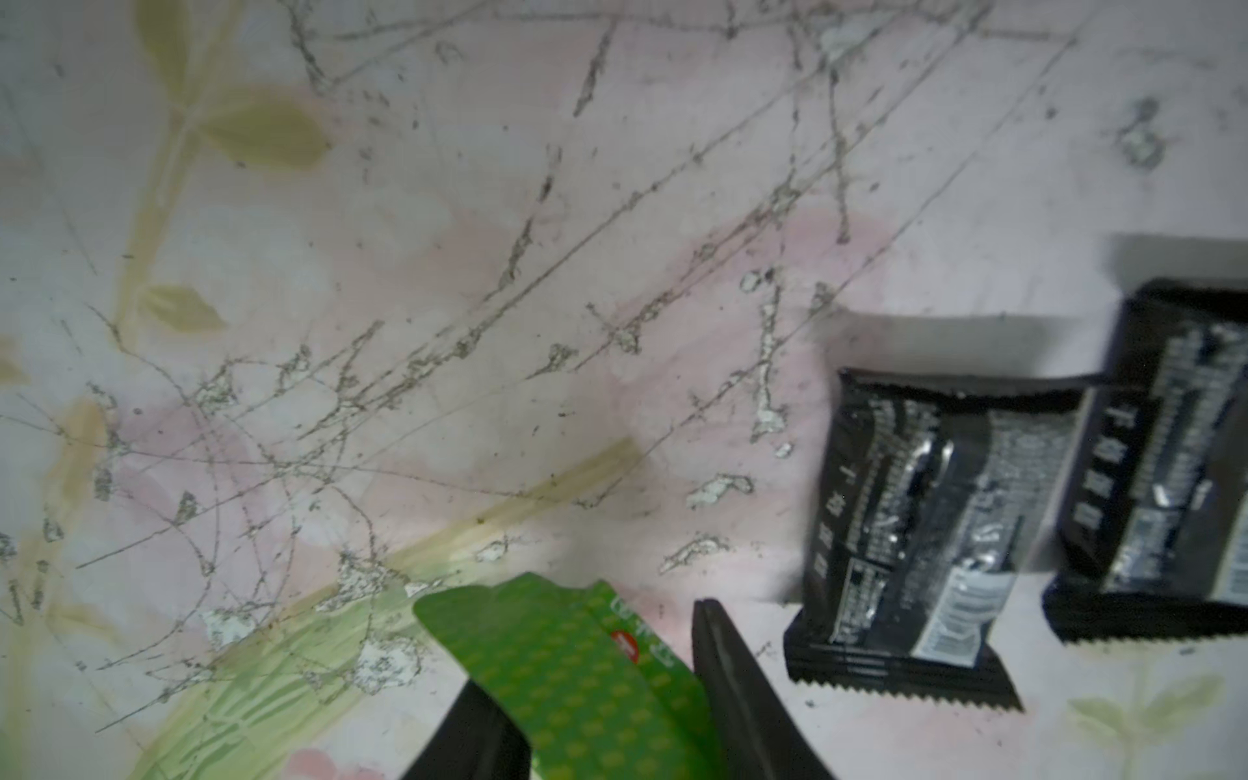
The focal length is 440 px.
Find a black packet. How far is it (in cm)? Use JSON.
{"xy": [946, 450], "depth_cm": 8.9}
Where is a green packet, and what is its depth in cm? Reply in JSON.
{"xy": [608, 710], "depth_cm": 6.7}
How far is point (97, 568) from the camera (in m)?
0.14
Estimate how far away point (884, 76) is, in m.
0.09
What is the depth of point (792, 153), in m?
0.09
